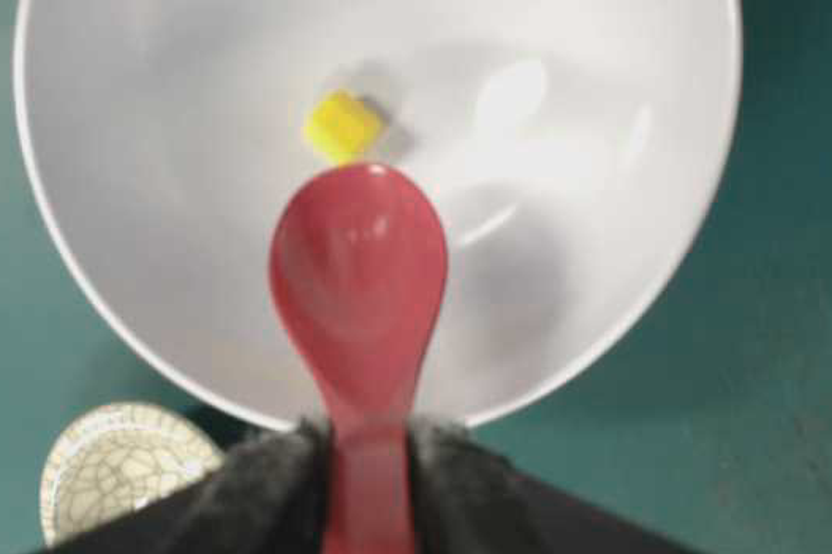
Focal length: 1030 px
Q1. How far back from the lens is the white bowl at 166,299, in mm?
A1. 229 millimetres.

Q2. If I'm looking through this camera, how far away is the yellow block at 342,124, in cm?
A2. 23 centimetres.

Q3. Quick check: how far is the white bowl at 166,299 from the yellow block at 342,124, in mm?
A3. 56 millimetres.

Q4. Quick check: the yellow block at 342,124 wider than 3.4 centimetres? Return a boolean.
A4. False

